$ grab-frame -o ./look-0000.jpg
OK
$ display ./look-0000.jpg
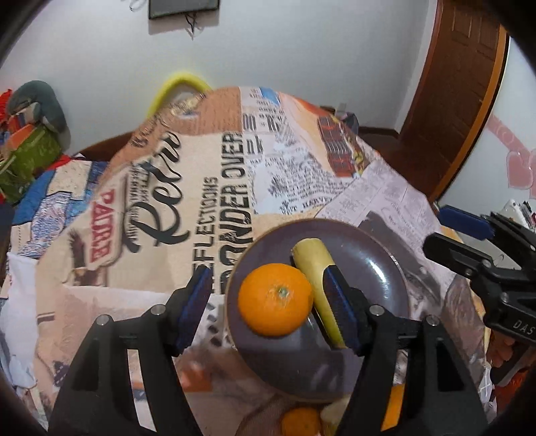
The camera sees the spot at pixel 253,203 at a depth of 29.1 cm.
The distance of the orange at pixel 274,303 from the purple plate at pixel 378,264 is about 13.7 cm.
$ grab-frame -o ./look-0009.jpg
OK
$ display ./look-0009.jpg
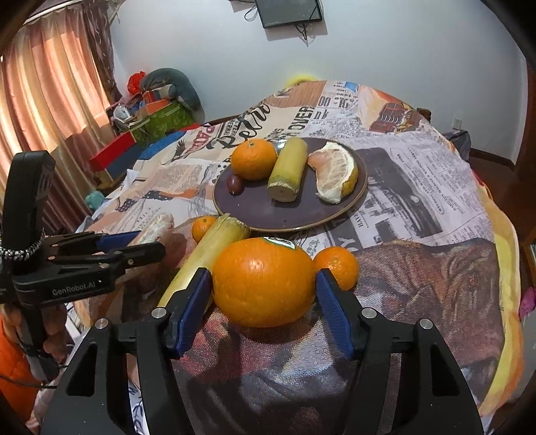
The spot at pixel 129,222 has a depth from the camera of 27.3 cm.
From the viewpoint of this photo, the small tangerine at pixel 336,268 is 13.3 cm away.
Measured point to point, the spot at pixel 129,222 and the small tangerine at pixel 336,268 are 29.3 cm apart.
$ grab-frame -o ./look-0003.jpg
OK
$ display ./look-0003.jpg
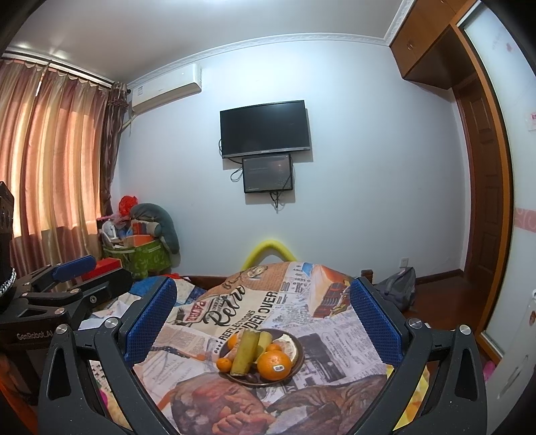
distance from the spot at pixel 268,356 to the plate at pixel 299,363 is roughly 8.1 cm
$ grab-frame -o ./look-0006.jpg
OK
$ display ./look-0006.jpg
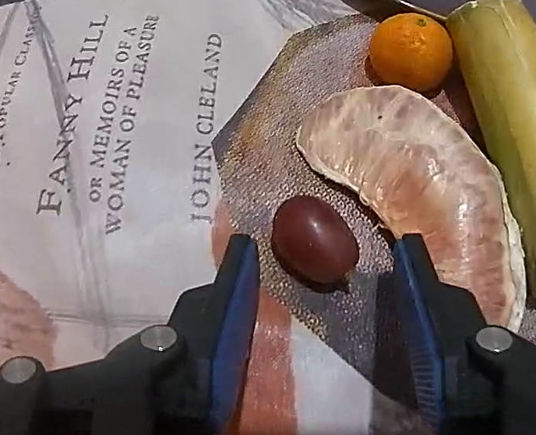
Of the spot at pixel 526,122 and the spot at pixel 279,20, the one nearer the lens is the spot at pixel 526,122.
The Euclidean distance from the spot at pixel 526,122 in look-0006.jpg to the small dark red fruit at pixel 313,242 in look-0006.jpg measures 8.0 cm.
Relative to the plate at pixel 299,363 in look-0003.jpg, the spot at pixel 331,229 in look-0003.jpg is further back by 129.7 cm.
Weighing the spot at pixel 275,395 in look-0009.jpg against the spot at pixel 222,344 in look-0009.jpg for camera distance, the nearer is the spot at pixel 275,395 in look-0009.jpg.
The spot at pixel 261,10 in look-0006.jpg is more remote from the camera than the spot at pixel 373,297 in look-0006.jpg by 5.3 cm.
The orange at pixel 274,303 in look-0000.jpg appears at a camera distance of 14.6 cm.
